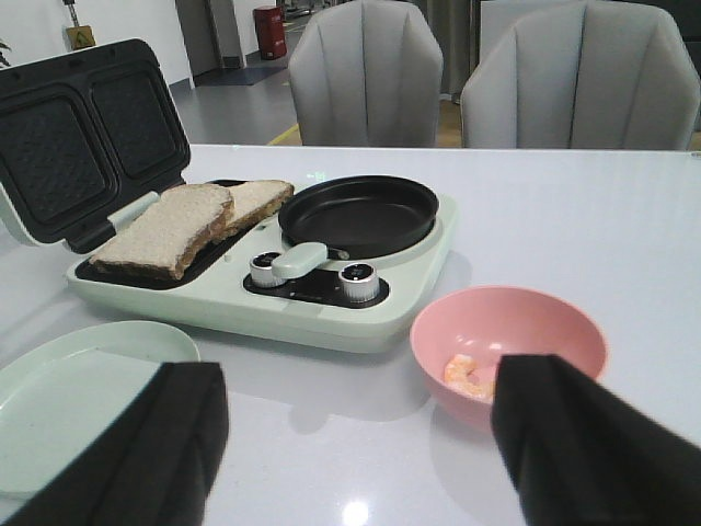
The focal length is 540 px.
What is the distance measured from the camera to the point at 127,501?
67 mm

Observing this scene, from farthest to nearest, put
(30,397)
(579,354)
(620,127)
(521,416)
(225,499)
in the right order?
(620,127), (30,397), (579,354), (225,499), (521,416)

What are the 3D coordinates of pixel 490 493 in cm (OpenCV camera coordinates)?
(9.0, 15.4, 34.4)

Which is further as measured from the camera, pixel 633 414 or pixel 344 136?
pixel 344 136

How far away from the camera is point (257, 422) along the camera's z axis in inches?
16.33

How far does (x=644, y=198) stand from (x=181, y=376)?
2.342ft

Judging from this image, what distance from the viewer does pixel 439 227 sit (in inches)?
21.07

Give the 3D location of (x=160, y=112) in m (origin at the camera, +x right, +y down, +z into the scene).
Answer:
(-0.232, -0.171, 0.673)

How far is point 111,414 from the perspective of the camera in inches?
16.89

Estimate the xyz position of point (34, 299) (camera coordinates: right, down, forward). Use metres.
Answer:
(-0.349, 0.055, 0.606)

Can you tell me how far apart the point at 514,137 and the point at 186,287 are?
1.005m

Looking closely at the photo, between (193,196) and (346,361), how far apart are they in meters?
0.253

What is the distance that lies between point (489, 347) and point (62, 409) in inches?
13.67

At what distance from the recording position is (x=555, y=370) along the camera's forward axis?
0.304 ft

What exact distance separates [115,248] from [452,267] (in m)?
0.345

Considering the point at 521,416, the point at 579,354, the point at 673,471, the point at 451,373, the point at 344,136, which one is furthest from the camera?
the point at 344,136

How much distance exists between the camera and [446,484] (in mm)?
352

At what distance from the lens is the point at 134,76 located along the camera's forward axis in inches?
24.96

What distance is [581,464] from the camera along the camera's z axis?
0.074 meters

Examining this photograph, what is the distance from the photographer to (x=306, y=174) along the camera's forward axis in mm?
870

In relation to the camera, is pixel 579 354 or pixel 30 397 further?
pixel 30 397

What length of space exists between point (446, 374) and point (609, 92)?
102.0 cm
